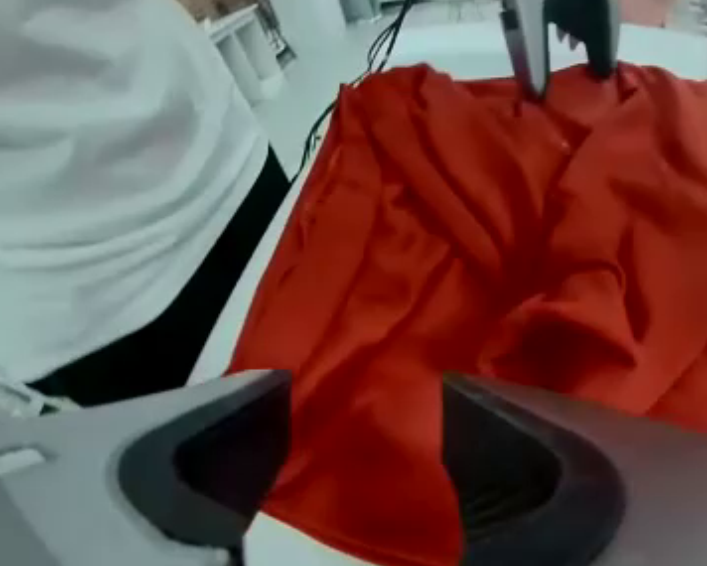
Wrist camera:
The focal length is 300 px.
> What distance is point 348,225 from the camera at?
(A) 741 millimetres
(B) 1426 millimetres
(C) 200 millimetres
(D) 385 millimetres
(C) 200 millimetres
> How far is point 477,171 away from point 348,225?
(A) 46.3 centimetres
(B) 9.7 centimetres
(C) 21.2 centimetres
(B) 9.7 centimetres
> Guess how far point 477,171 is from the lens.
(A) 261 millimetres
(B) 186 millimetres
(B) 186 millimetres
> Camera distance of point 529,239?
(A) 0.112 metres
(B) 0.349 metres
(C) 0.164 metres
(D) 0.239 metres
(C) 0.164 metres
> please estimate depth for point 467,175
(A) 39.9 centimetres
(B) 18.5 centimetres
(B) 18.5 centimetres
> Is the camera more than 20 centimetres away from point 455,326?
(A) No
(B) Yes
(A) No
